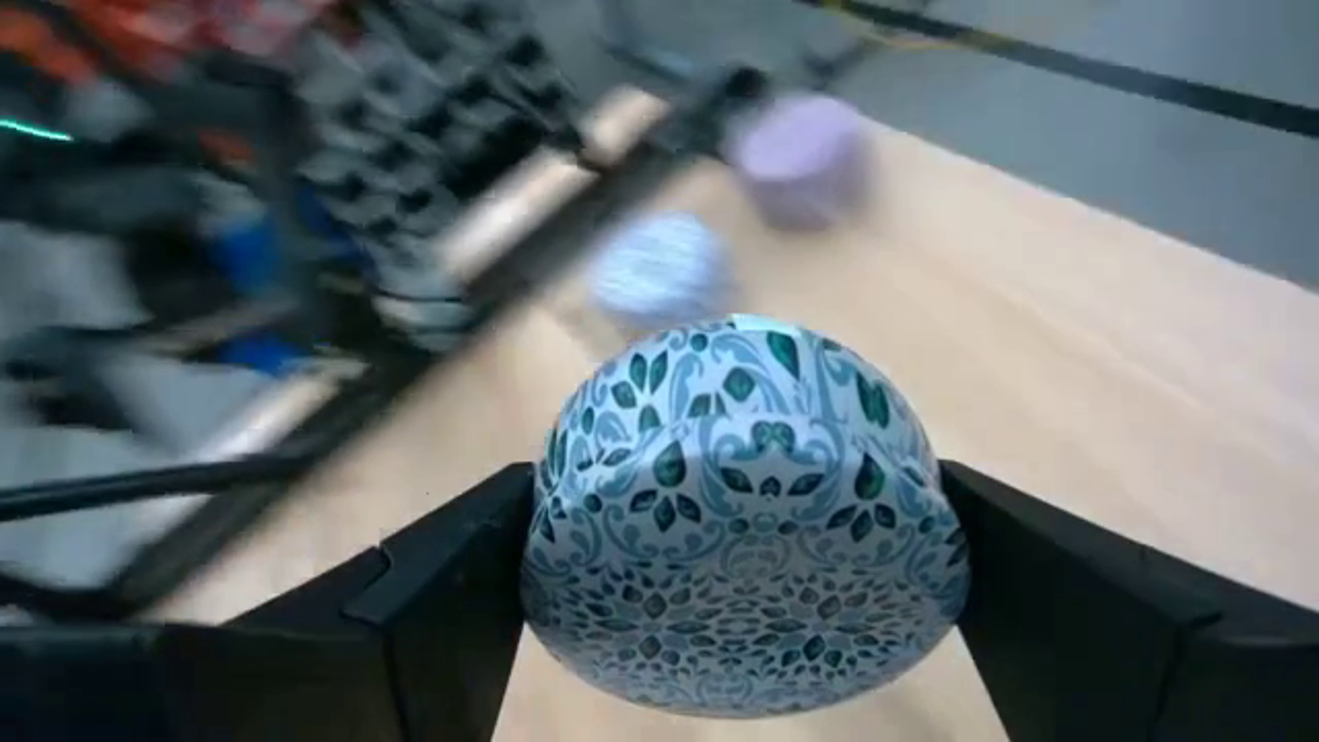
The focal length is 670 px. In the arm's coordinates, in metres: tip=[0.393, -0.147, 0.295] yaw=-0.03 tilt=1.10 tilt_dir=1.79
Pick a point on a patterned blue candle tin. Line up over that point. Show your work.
Patterned blue candle tin: at (738, 501)
Spot straight below the gripper: (727, 487)
Error right in the image ≈ 0.011 m
Error up in the image ≈ -0.019 m
Image right, in the arm's axes = (cos(yaw), sin(yaw)) = (cos(-0.03), sin(-0.03)) = (1.000, -0.030)
Image up, in the arm's axes = (-sin(yaw), cos(yaw)) = (0.030, 1.000)
Move = error right · image right + error up · image up = 0.011 · (1.000, -0.030) + (-0.019) · (0.030, 1.000) = (0.010, -0.019) m
Goal = tip + move = (0.393, -0.147) + (0.010, -0.019) = (0.403, -0.166) m
Length of the move = √(0.010² + (-0.019)²) = 0.021 m
Already lined up (within 0.02 m)? 0.021 ≥ 0.02, so no
